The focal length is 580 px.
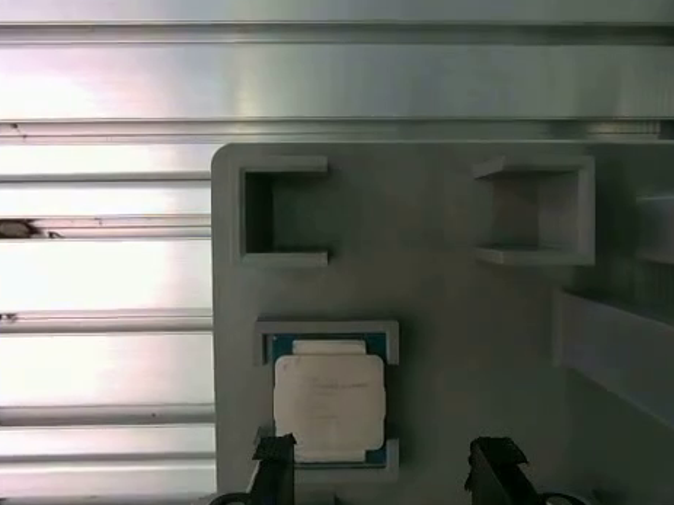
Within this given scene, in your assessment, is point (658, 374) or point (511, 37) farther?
point (511, 37)

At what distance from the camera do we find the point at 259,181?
21.6 centimetres

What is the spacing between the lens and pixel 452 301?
0.238m

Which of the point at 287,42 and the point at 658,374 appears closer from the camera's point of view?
the point at 658,374

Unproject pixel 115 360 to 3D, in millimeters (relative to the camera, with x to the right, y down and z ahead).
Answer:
(-93, 45, 246)

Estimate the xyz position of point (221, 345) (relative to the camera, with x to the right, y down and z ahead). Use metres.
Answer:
(-0.047, 0.038, 0.239)

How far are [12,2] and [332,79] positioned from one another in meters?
0.135

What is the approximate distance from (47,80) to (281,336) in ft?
0.469

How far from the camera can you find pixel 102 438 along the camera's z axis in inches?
9.82

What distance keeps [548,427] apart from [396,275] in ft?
0.300

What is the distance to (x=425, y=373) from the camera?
24.1cm

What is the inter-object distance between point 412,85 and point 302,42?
0.161ft

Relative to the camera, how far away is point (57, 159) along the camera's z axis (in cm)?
24.0

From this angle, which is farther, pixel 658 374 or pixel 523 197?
pixel 523 197

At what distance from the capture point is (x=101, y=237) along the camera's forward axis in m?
0.243

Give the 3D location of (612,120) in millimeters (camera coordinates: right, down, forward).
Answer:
(117, -56, 240)

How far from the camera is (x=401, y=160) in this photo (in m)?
0.233

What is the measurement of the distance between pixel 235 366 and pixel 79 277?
75 mm

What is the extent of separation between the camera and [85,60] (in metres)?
0.236

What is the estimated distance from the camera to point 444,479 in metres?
0.244

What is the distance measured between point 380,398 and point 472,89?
132 mm
